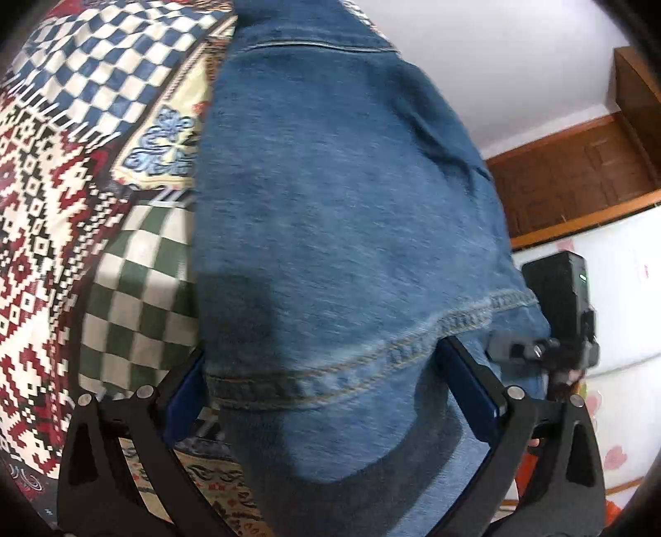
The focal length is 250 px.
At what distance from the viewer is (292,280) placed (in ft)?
0.263

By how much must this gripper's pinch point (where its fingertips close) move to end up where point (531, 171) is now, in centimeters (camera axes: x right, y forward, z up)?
(160.8, 131.4, 79.3)

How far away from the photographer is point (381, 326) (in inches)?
3.39

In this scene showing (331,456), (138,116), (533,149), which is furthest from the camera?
(533,149)

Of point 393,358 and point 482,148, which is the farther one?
point 482,148

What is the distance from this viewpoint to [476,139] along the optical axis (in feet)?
5.288

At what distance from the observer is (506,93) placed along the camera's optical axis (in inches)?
42.00

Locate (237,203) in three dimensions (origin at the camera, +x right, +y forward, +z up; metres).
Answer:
(-0.032, 0.082, 0.022)

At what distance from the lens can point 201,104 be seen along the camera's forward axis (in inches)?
4.59

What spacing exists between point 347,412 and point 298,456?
0.95 inches

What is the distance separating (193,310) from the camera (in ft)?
0.316

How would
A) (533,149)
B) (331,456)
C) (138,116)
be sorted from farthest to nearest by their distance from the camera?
(533,149) > (138,116) > (331,456)

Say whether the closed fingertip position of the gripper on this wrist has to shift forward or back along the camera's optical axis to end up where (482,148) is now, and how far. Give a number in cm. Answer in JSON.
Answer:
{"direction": "forward", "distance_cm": 156.6}

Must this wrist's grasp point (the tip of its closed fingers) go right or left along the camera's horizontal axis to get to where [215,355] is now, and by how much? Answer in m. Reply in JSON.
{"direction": "left", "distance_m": 0.038}

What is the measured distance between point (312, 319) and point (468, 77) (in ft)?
5.701

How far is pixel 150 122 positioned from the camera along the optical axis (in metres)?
0.099

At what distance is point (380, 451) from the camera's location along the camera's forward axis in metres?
0.079

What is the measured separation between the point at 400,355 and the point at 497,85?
183.7cm

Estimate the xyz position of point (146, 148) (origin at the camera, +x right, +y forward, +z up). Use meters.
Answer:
(-0.098, 0.097, 0.063)

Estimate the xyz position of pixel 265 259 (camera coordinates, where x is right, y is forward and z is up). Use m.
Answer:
(-0.021, 0.080, 0.002)

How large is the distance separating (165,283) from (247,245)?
0.047m

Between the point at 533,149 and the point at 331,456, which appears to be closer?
the point at 331,456

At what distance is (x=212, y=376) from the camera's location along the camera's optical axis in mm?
76

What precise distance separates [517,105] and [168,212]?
2.055m

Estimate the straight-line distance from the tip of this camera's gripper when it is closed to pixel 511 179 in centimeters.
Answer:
221.5

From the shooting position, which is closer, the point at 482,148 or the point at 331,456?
the point at 331,456
